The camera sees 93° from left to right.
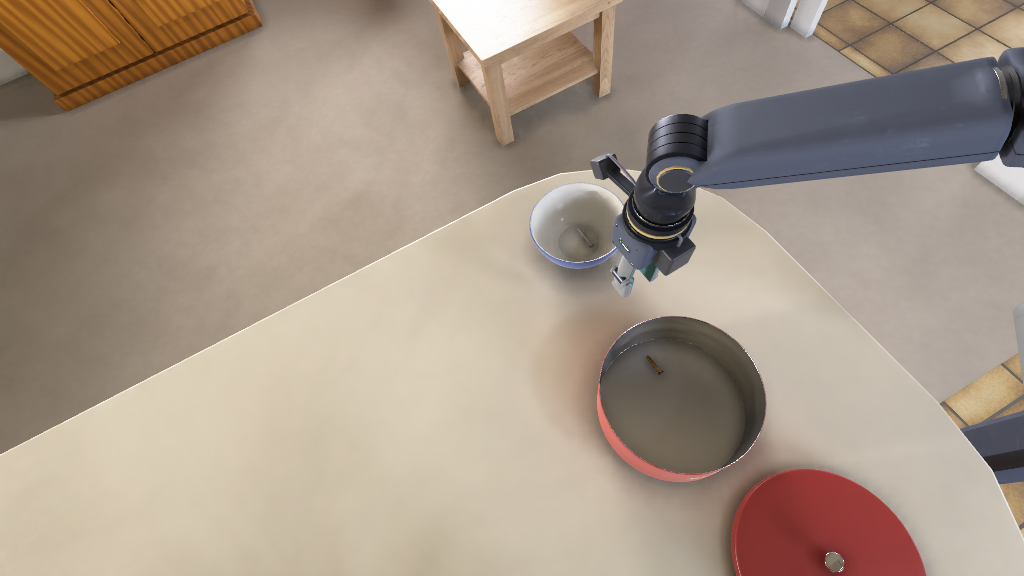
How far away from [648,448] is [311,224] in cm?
184.4

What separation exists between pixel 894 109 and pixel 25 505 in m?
1.146

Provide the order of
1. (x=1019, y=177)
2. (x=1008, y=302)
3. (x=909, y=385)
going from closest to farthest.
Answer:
(x=909, y=385)
(x=1008, y=302)
(x=1019, y=177)

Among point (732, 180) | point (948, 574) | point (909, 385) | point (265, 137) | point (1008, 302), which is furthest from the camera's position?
point (265, 137)

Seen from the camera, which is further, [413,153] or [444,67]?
[444,67]

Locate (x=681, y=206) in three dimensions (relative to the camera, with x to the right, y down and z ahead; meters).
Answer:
(0.153, -0.073, 0.439)

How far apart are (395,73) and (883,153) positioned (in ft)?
8.206

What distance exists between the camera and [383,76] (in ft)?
8.094

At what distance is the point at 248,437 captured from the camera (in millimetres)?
727

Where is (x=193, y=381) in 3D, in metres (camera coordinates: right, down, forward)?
(-0.511, 0.150, 0.781)

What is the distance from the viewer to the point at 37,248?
2.232m

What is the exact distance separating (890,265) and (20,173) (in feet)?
12.902

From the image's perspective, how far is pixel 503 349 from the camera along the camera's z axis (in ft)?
2.421

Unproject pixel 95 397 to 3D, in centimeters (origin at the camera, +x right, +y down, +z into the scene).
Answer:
(-157.4, 41.4, 184.0)

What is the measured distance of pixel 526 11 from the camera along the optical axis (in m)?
1.829

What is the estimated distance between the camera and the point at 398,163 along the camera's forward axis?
218.3 centimetres

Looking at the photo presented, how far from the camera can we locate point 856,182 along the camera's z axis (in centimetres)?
183.9

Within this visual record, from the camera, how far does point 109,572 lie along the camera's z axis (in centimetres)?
66.5

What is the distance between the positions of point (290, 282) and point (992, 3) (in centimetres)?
327.8

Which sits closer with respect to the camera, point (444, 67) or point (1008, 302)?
point (1008, 302)

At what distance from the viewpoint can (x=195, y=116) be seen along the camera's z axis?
8.250 feet

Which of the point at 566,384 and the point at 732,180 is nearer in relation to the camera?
the point at 732,180

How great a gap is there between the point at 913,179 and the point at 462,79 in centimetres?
189.9
